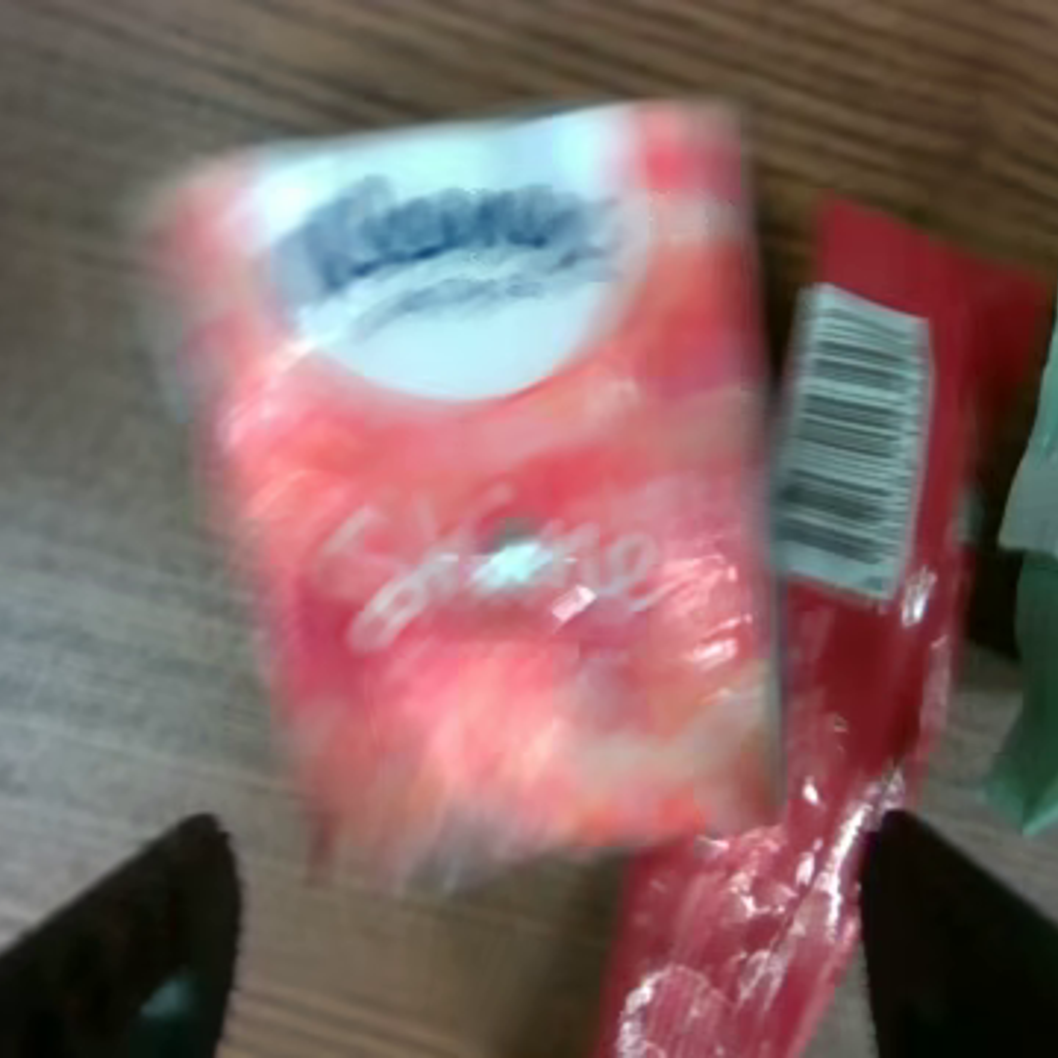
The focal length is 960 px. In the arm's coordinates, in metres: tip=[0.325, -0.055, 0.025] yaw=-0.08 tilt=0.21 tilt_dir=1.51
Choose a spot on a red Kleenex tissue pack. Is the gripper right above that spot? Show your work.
Red Kleenex tissue pack: at (465, 298)
Spot straight below the gripper: (550, 708)
Gap right in the picture: about -0.008 m
Gap up in the picture: about 0.055 m
Picture right, in the arm's axes = (cos(yaw), sin(yaw)) = (cos(-0.08), sin(-0.08)) = (0.997, -0.080)
Picture up, in the arm's axes = (-sin(yaw), cos(yaw)) = (0.080, 0.997)
Move = gap right * picture right + gap up * picture up = -0.008 * (0.997, -0.080) + 0.055 * (0.080, 0.997) = (-0.004, 0.055) m
Target = tip + move = (0.325, -0.055) + (-0.004, 0.055) = (0.321, 0.000) m
Distance to move = sqrt((-0.004)^2 + 0.055^2) = 0.055 m
Lined up (within 0.02 m)? 0.055 >= 0.02, so no
